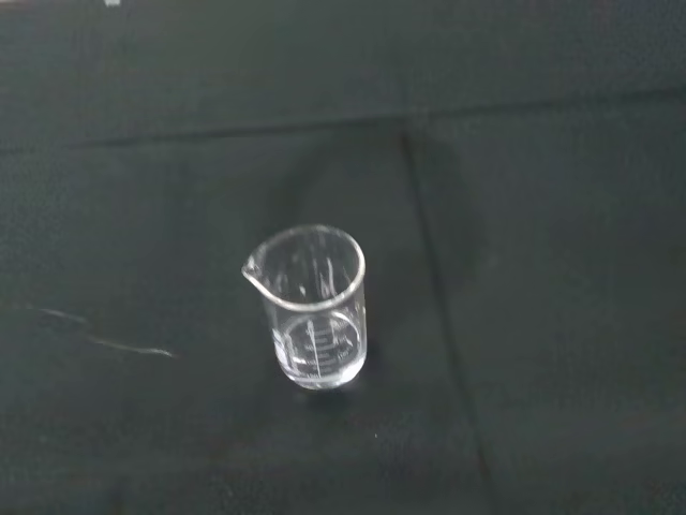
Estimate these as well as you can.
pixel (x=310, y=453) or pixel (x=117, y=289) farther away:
pixel (x=117, y=289)
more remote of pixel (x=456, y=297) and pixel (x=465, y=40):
pixel (x=465, y=40)
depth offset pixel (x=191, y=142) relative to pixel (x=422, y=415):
21.5 cm
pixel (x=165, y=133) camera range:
66.4 cm
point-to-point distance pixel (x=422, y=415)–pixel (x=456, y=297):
10.5 cm
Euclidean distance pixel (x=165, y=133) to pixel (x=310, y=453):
38.3 cm
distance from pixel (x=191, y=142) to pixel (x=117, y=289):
18.9 cm
